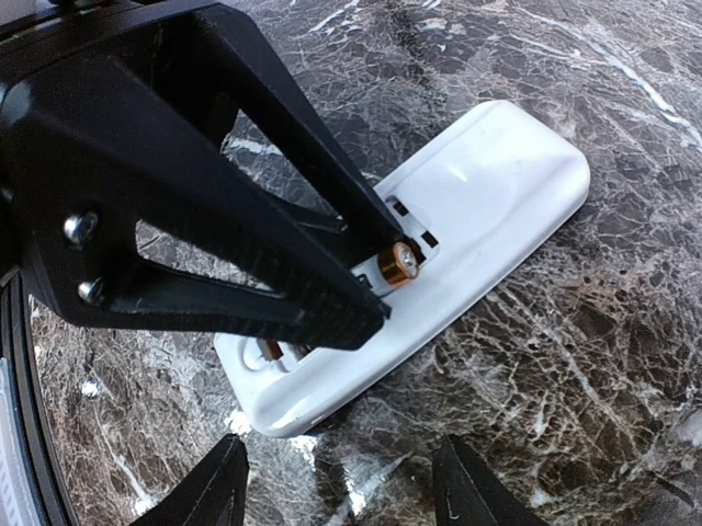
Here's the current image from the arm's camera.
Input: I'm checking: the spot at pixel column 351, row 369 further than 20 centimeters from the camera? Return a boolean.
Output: false
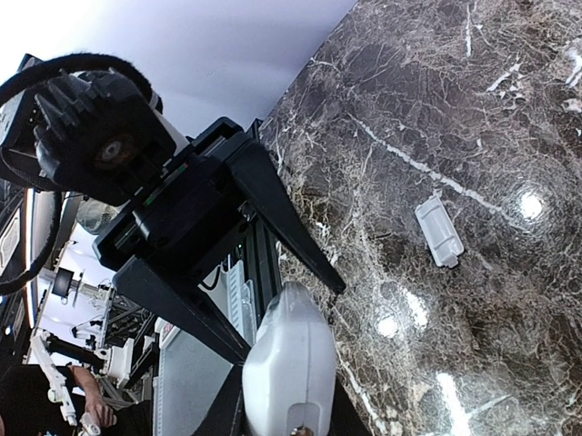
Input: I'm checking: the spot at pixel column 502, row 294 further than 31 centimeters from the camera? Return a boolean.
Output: false
